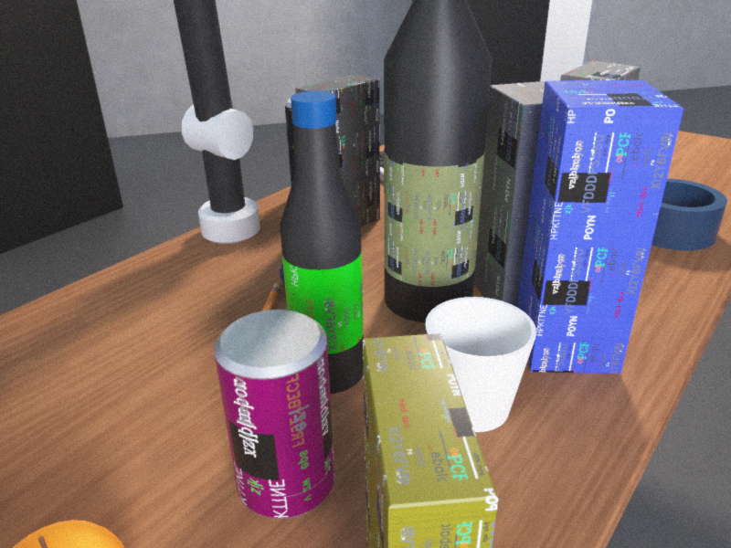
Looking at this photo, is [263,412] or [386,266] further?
[386,266]

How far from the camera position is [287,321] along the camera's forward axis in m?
0.382

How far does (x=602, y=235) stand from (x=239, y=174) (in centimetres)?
42.5

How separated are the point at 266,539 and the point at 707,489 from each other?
1160mm

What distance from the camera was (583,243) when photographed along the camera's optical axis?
465 millimetres

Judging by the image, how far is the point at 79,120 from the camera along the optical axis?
7.389 feet

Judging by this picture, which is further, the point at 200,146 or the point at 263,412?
the point at 200,146

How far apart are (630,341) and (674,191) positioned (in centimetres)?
29.4

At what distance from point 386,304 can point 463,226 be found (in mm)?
121

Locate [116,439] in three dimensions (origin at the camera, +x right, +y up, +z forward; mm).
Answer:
(-185, -123, 467)

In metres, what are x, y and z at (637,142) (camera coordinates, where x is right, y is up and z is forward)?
(0.184, 0.089, 0.426)

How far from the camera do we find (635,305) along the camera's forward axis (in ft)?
1.606

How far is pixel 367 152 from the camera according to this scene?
29.05 inches

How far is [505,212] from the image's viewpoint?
0.552 metres

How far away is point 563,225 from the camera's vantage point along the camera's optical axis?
45.8 cm

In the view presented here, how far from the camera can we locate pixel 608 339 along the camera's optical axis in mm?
506

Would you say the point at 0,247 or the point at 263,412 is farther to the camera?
the point at 0,247
